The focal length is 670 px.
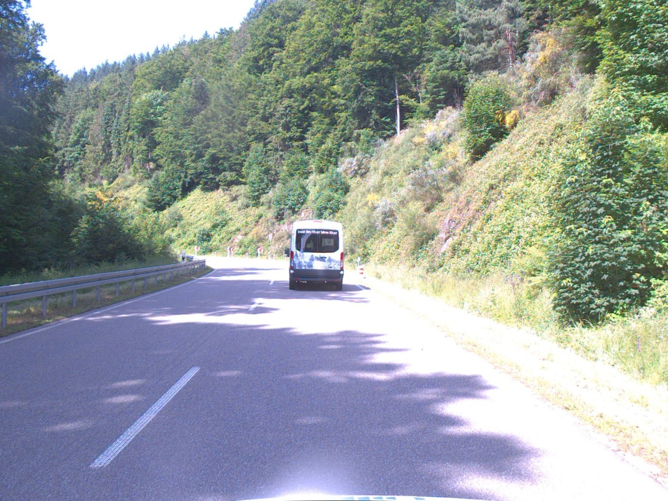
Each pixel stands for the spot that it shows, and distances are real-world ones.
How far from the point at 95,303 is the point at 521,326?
1126 cm

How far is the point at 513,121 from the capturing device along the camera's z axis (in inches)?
1568

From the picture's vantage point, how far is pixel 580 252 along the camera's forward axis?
12.1 metres

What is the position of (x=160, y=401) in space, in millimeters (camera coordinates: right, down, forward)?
(-1698, 1417, 6632)

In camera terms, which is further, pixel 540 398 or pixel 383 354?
pixel 383 354

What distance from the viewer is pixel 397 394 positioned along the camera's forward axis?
713cm

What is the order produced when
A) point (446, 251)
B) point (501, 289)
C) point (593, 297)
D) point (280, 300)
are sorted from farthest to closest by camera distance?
1. point (446, 251)
2. point (280, 300)
3. point (501, 289)
4. point (593, 297)

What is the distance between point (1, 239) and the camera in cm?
2513

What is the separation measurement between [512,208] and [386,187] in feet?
136

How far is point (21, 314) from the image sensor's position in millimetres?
15295

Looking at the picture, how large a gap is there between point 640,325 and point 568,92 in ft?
62.4

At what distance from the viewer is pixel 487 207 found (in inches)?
1135

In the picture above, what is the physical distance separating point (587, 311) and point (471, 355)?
3.62 metres

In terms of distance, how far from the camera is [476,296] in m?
19.9

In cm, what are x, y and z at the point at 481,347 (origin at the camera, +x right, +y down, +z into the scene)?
(235, 147, 1075)

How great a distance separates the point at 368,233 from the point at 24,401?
51.0 m

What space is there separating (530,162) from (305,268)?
10837mm

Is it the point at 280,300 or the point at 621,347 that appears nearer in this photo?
the point at 621,347

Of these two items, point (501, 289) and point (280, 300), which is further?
point (280, 300)

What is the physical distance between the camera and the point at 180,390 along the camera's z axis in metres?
7.29

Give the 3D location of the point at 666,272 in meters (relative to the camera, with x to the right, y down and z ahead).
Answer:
(5.99, 0.37, 12.14)

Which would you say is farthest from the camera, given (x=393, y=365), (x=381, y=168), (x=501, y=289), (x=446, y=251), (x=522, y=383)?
(x=381, y=168)

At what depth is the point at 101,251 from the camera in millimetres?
40929
